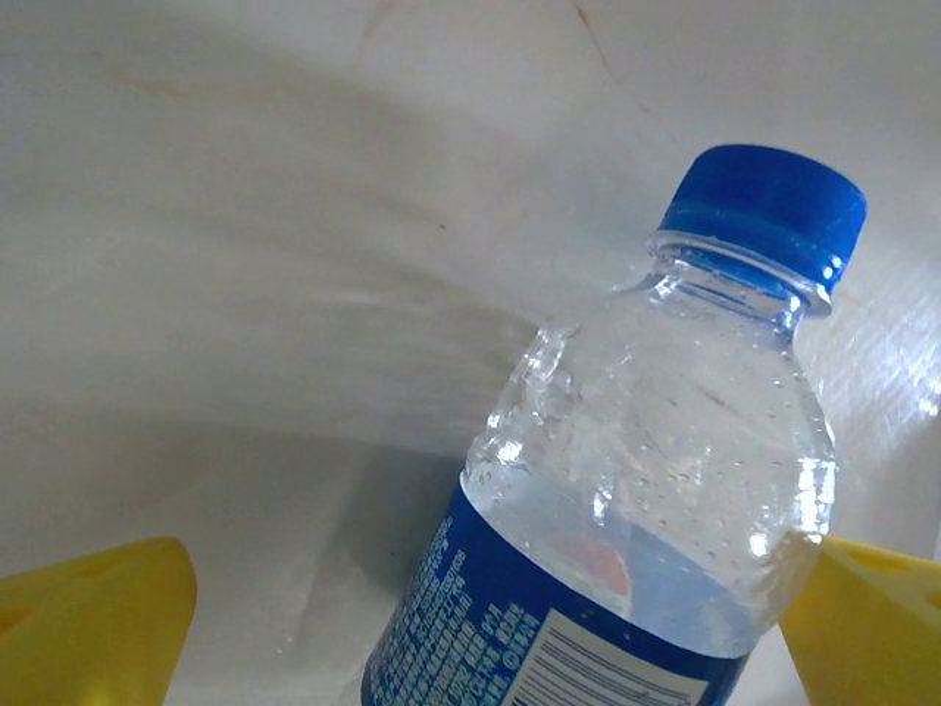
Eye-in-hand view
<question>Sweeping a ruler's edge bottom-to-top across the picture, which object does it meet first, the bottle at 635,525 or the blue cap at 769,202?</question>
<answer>the bottle</answer>
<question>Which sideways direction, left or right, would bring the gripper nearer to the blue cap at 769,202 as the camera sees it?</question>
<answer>right</answer>
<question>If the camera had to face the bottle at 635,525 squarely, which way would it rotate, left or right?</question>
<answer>right</answer>
